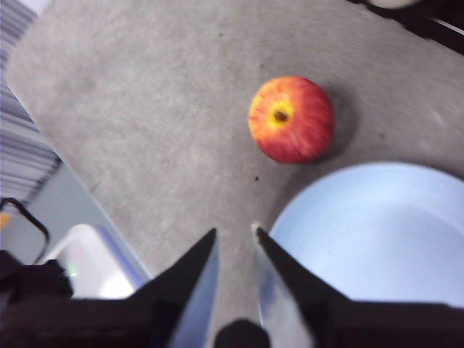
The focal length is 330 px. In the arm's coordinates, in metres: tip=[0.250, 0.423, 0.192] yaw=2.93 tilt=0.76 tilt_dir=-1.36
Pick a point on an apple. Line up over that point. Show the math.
Apple: pixel (292, 119)
Where the gripper would land: (304, 258)
Gap right in the picture ≈ 0.005 m, ignoring height (the point only appears left of the landing spot because of the viewpoint)
Gap up in the picture ≈ 0.103 m
Picture right, in the arm's axes = (cos(yaw), sin(yaw)) = (cos(2.93), sin(2.93)) = (-0.978, 0.210)
Picture up, in the arm's axes = (-sin(yaw), cos(yaw)) = (-0.210, -0.978)
Move = gap right * picture right + gap up * picture up = 0.005 * (-0.978, 0.210) + 0.103 * (-0.210, -0.978) = (-0.027, -0.100) m
New position = tip + move = (0.250, 0.423) + (-0.027, -0.100) = (0.223, 0.323) m
Length of the move = sqrt((-0.027)^2 + (-0.100)^2) = 0.104 m
Lined up already (within 0.02 m)? 0.104 >= 0.02, so no
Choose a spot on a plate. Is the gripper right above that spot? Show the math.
Plate: pixel (377, 232)
Where the gripper would land: (304, 258)
Gap right in the picture ≈ 0.060 m
Gap up in the picture ≈ 0.021 m
Picture right, in the arm's axes = (cos(yaw), sin(yaw)) = (cos(2.93), sin(2.93)) = (-0.978, 0.210)
Picture up, in the arm's axes = (-sin(yaw), cos(yaw)) = (-0.210, -0.978)
Move = gap right * picture right + gap up * picture up = 0.060 * (-0.978, 0.210) + 0.021 * (-0.210, -0.978) = (-0.063, -0.008) m
New position = tip + move = (0.250, 0.423) + (-0.063, -0.008) = (0.187, 0.415) m
Length of the move = sqrt((-0.063)^2 + (-0.008)^2) = 0.064 m
Lined up (within 0.02 m)? 0.064 >= 0.02, so no
